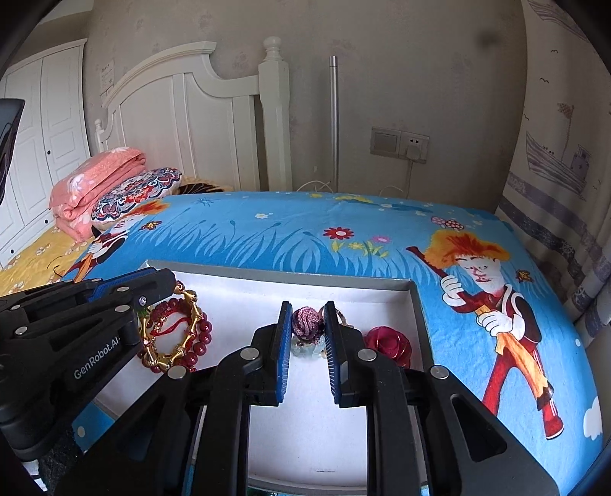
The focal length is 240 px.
The nearer to the camera, of the surface at x=441, y=286 and the surface at x=417, y=73, is the surface at x=441, y=286.
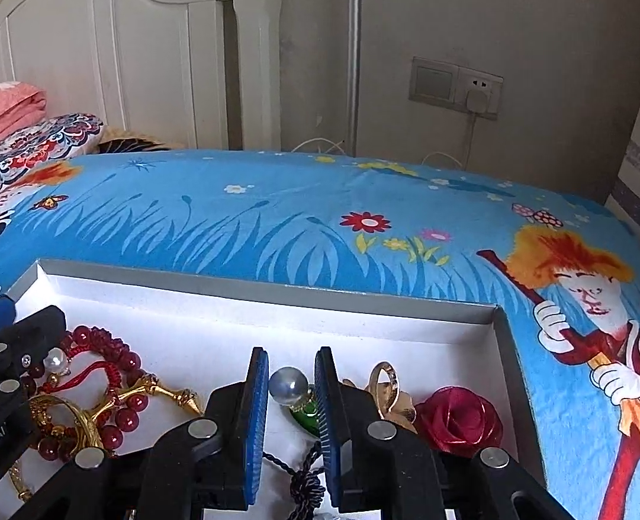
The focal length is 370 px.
The nearer to the camera, of the surface at x=433, y=397 and the surface at x=33, y=244, is the surface at x=433, y=397.
